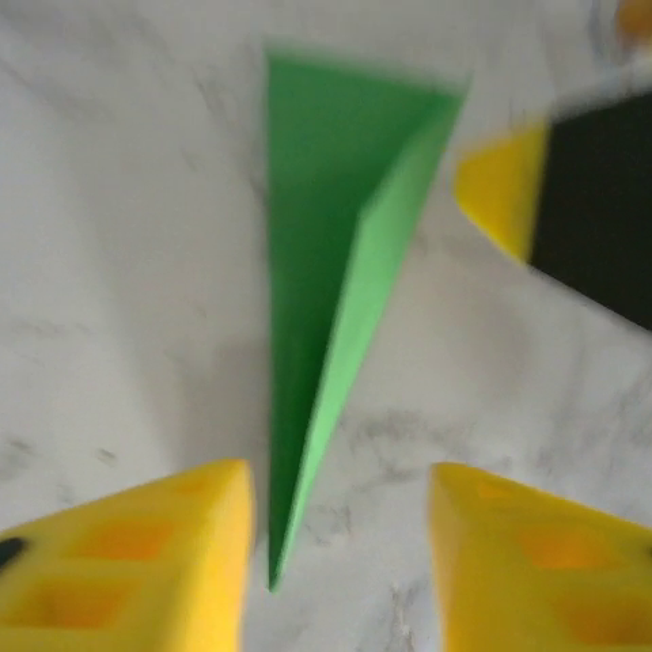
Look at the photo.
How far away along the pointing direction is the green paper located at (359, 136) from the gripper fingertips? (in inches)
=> Approx. 6.0 in.
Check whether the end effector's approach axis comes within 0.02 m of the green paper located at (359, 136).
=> Nope.
